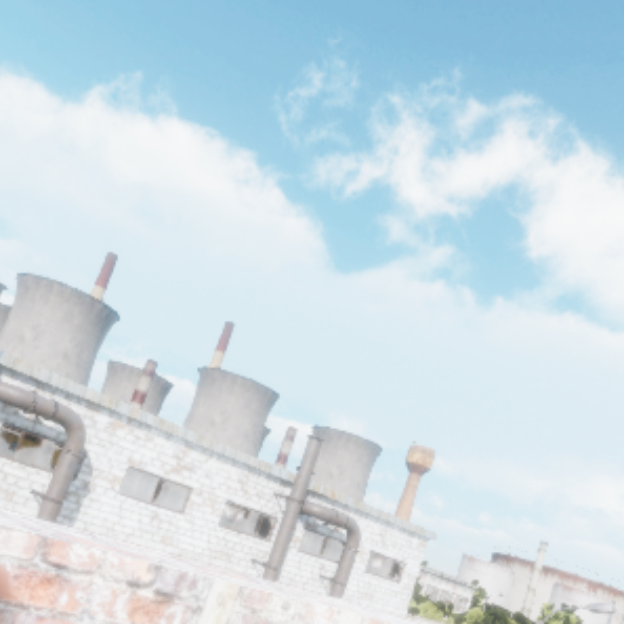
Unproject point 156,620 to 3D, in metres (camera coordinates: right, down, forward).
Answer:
(-0.39, 0.77, 1.55)

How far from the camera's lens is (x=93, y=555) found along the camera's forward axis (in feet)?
4.76

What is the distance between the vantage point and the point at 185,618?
1605 millimetres

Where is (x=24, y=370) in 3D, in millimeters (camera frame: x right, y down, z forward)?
(-8750, 1914, 19891)

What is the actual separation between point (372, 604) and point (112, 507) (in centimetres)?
1481

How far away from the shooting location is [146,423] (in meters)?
22.6

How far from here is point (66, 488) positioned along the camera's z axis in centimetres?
1954

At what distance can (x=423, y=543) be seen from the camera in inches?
1295

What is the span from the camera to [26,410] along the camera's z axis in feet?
62.6

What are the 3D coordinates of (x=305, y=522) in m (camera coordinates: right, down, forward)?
(-0.30, 9.13, 27.64)

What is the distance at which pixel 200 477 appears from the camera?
24.2 metres

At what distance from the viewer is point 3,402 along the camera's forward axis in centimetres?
1881

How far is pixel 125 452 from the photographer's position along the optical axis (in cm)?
2224

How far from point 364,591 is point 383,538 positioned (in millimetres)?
2612
